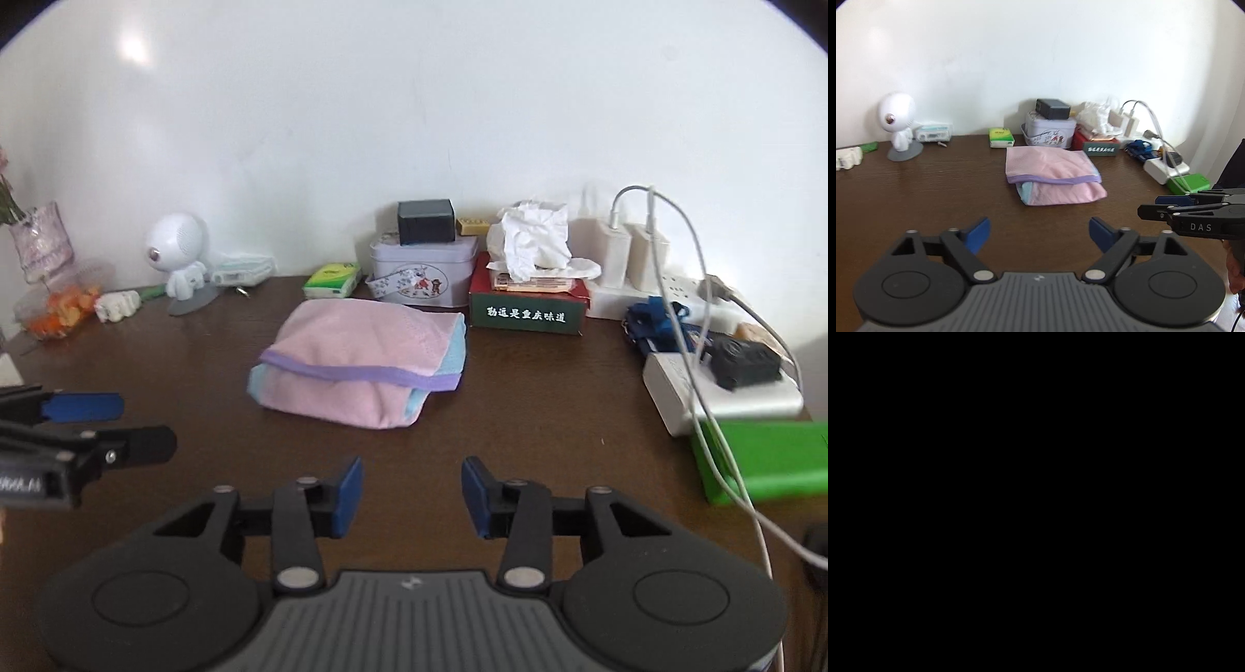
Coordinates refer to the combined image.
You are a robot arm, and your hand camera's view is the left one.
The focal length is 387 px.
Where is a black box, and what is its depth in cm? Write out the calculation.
Pixel: (426, 220)
Edge pixels: (397, 223), (456, 220)
Span in pixels = sqrt((456 - 397)**2 + (223 - 220)**2) = 59 px
Physical span ~ 5.5 cm
Depth = focal length * physical span / span in pixels = 387 * 5.5 / 59 = 36.1 cm
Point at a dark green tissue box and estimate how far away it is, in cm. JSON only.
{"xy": [528, 308], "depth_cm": 32.1}
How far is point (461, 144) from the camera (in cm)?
34.5
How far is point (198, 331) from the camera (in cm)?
39.9
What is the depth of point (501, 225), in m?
0.298
